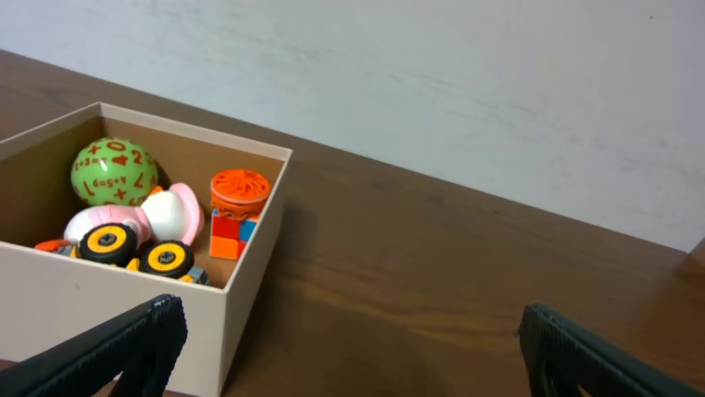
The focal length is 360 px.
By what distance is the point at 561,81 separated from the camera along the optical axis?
527 millimetres

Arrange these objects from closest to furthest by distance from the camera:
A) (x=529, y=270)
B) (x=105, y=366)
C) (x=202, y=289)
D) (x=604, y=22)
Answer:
(x=105, y=366)
(x=202, y=289)
(x=529, y=270)
(x=604, y=22)

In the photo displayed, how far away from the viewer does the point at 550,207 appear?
0.625m

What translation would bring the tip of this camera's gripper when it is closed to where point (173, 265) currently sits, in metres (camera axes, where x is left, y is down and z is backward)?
(0.112, 0.009, -0.132)

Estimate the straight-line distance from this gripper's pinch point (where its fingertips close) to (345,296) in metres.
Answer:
0.250

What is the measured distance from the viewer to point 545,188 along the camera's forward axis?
0.609m

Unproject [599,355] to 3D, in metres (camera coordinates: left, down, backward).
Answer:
(-0.048, 0.030, -0.067)

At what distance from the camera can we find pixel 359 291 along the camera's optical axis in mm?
348

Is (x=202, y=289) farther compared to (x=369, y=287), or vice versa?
(x=369, y=287)

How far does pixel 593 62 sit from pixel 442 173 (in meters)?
0.269

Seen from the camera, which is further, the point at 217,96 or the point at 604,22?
the point at 217,96

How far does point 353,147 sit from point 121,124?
36.8 centimetres

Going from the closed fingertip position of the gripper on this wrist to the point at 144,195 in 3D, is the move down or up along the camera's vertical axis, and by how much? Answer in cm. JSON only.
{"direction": "up", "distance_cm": 3.6}

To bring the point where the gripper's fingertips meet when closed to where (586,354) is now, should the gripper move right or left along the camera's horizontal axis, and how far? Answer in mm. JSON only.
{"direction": "right", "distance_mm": 47}

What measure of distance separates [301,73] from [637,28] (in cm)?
48.0

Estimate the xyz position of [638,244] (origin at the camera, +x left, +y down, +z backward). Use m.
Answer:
(-0.490, 0.080, -0.600)

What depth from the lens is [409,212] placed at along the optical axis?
50.2 centimetres

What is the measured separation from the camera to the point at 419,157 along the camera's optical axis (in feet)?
2.012

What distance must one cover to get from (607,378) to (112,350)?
94 mm

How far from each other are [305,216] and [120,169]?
0.200 metres

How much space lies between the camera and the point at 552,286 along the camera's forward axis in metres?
0.432

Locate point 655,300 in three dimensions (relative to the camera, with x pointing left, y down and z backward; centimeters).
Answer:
(-40.2, 13.5, -46.4)

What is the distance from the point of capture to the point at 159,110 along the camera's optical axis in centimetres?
57.6

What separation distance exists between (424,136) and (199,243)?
398 mm

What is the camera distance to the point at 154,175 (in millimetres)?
318

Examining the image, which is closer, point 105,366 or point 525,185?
point 105,366

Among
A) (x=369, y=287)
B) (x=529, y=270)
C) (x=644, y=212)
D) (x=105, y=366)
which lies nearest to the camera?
(x=105, y=366)
